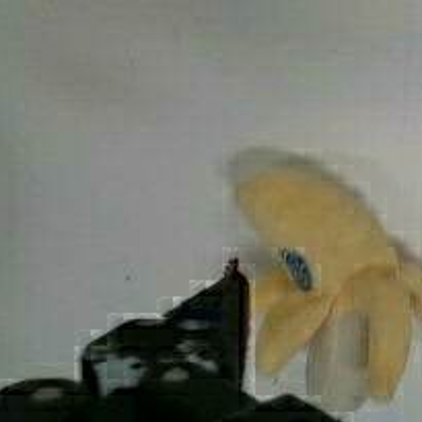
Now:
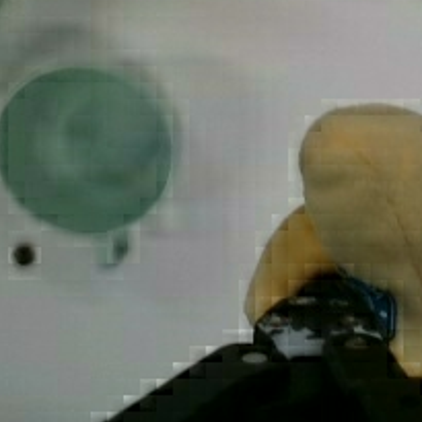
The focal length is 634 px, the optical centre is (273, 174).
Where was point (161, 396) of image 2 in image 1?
on the gripper
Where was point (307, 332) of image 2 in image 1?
on the gripper
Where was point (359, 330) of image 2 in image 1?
on the gripper
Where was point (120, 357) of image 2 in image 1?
out of view
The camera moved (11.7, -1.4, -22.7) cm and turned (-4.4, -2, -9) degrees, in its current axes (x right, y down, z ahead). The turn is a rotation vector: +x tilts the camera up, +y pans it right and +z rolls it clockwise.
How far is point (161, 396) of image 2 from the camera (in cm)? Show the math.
Same point in image 1: it moves with the camera, so can't triangulate
Estimated depth: about 9.6 cm
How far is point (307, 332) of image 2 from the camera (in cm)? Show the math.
Same point in image 1: it moves with the camera, so can't triangulate
Estimated depth: about 12.8 cm
